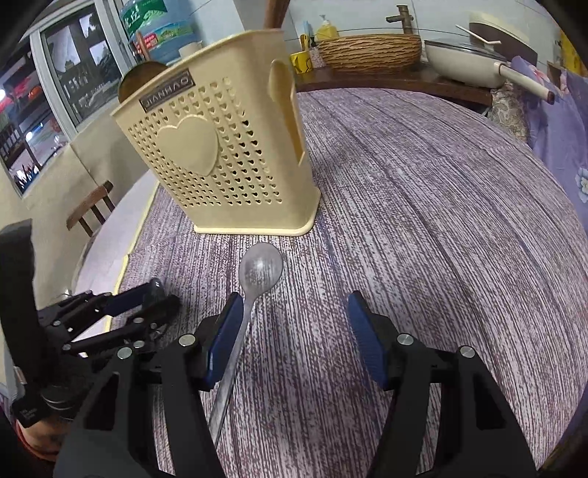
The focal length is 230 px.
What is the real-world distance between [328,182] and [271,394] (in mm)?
195

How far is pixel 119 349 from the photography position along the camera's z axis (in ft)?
0.198

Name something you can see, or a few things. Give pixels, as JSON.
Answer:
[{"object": "woven basket", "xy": [368, 48]}, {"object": "white pan", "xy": [463, 59]}]

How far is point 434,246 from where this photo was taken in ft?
0.480

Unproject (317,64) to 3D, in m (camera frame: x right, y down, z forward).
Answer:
(0.102, -0.769, 0.784)

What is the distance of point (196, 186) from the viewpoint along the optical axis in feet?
0.571

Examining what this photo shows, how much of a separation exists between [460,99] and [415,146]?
45.9 centimetres

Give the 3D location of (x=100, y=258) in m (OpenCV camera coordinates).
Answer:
(-0.314, 0.033, 0.265)

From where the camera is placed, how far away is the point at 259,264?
0.527 ft

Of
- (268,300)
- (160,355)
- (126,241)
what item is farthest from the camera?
(126,241)

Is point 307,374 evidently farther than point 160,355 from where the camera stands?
Yes

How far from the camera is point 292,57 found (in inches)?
30.26

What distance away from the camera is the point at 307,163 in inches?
7.08

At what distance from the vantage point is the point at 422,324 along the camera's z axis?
11.5 centimetres

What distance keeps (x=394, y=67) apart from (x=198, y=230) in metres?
0.716

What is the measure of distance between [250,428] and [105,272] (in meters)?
0.288

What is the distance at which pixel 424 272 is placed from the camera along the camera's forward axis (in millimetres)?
137

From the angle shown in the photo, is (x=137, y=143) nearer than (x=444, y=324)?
No
